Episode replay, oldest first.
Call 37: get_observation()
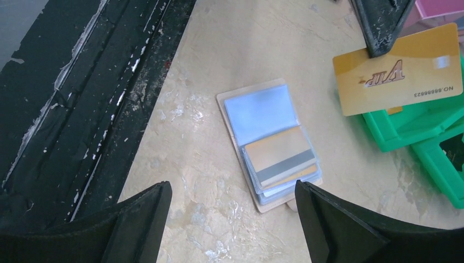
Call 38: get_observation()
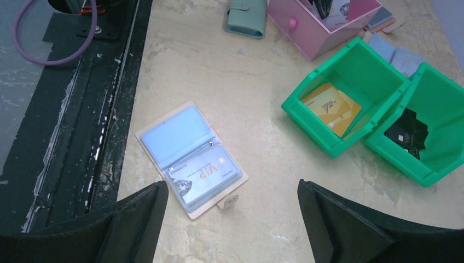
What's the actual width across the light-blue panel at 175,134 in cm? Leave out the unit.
6.3
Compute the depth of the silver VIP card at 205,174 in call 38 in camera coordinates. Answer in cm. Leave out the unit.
34.3
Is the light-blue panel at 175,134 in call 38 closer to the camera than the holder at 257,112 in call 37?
no
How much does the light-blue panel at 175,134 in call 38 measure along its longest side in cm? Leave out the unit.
9.5
